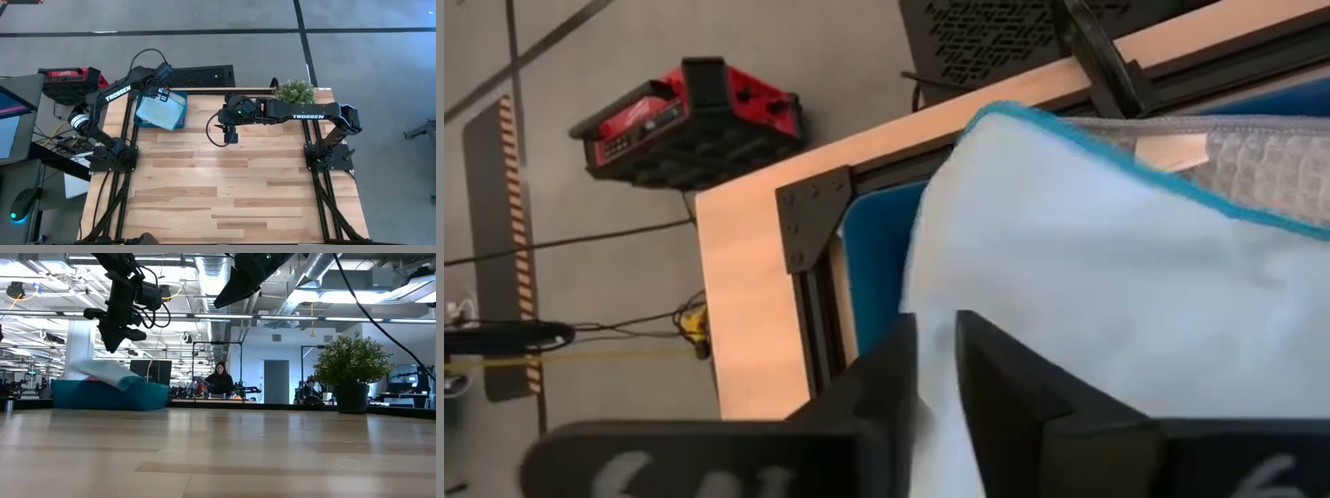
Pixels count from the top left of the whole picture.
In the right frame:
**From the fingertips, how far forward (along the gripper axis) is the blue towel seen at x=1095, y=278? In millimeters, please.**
51 millimeters.

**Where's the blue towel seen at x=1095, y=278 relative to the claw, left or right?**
Right.

